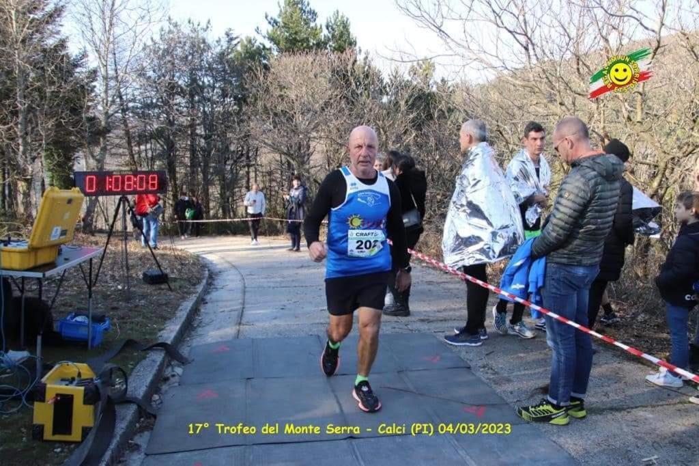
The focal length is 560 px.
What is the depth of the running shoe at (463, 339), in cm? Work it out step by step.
Opposite edges: (443, 338), (482, 339)
Actual size across the view ≈ 37.5 cm
Size in pixels = √((482 − 443)² + (339 − 338)²) = 39 px
Distance = focal length × actual size ÷ size in pixels = 560 × 37.5 ÷ 39 = 538.5 cm
